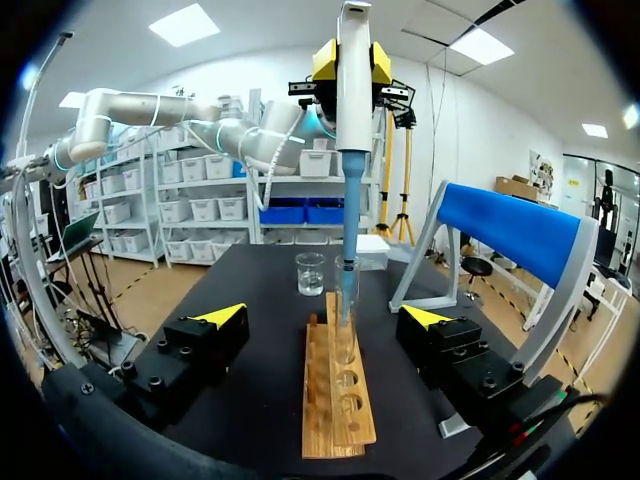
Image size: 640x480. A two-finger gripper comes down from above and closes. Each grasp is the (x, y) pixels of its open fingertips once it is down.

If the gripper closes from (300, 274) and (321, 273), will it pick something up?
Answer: No

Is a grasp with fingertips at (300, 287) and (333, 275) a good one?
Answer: No

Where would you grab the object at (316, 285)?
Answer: [[292, 270], [329, 270]]

